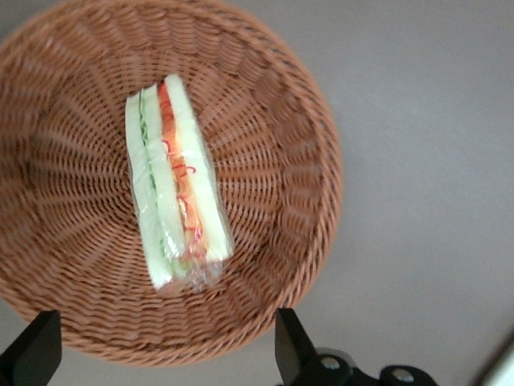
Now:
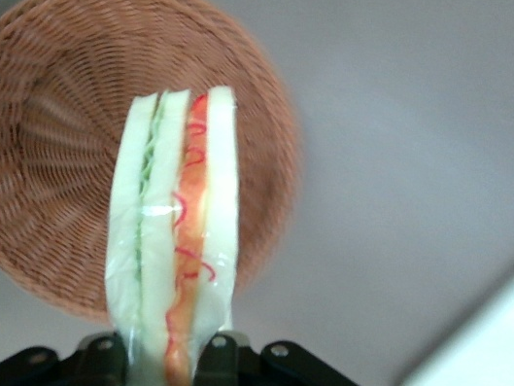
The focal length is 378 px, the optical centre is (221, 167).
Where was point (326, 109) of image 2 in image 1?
[355, 100]
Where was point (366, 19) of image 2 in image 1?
[385, 0]
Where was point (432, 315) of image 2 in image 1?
[500, 307]
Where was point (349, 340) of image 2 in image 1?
[412, 347]
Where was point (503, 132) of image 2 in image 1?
out of view
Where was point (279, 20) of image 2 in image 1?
[292, 14]
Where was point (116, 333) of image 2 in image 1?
on the gripper
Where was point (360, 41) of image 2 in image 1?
[382, 23]
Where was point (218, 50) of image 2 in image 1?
[236, 51]
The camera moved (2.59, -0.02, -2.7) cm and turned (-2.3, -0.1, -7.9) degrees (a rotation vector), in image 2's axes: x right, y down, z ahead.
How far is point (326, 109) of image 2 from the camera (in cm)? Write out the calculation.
Same point in image 1: (355, 100)
Lens distortion: small
With the camera's turn undone = (355, 100) rotated by (2.3, 0.1, 7.9) degrees = (366, 104)
Disparity in x = 366 - 326 = 40 px
Pixels from centre = 366 - 221 = 145 px
Depth = (focal length × move right - pixels from centre × move ahead) / disparity = (378 × 2.59 - 145 × (-2.7)) / 40 = (979.02 - (-391.5)) / 40 = 1370.52 / 40 = 34.3 cm
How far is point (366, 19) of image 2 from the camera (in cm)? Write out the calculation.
Same point in image 1: (385, 0)
Lens distortion: small
With the camera's turn undone = (385, 0) rotated by (2.3, 0.1, 7.9) degrees = (412, 6)
Disparity in x = 412 - 366 = 46 px
Pixels from centre = 412 - 221 = 191 px
Depth = (focal length × move right - pixels from centre × move ahead) / disparity = (378 × 2.59 - 191 × (-2.7)) / 46 = (979.02 - (-515.7)) / 46 = 1494.72 / 46 = 32.5 cm
